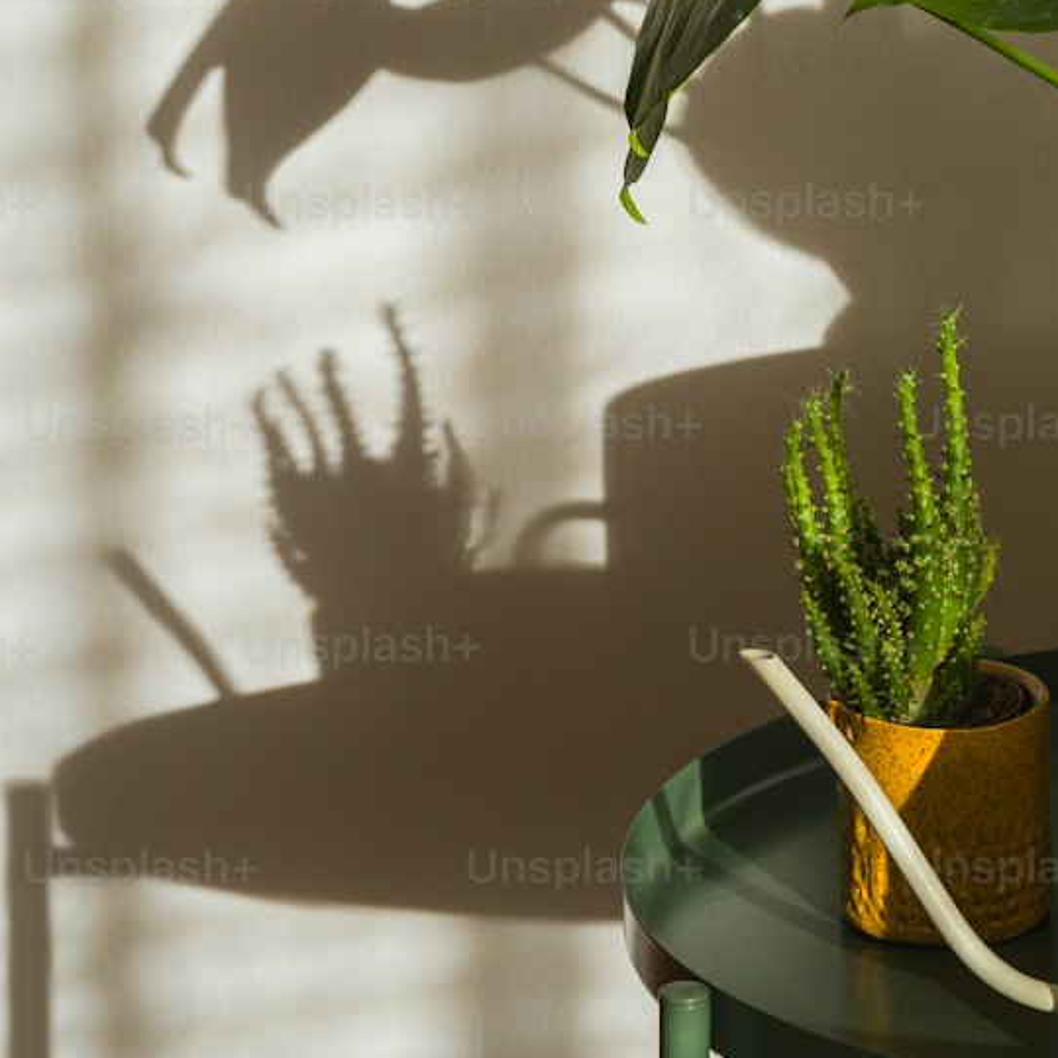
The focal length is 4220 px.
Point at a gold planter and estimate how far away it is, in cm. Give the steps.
Pixel: (954, 819)
Edges: (896, 939), (1023, 670)
Size in pixels = sqrt((1023 - 896)^2 + (939 - 670)^2) = 297 px
Actual size ≈ 10.1 cm
Distance from the camera = focal length * actual size / size in pixels = 4220 * 10.1 / 297 = 143.5 cm
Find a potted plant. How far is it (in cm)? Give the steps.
Pixel: (919, 670)
Edges: (843, 370), (984, 937)
Size in pixels = sqrt((984 - 843)^2 + (937 - 370)^2) = 584 px
Actual size ≈ 20.1 cm
Distance from the camera = focal length * actual size / size in pixels = 4220 * 20.1 / 584 = 145.2 cm
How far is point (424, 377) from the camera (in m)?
1.735
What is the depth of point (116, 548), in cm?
174.6
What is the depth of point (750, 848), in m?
1.505
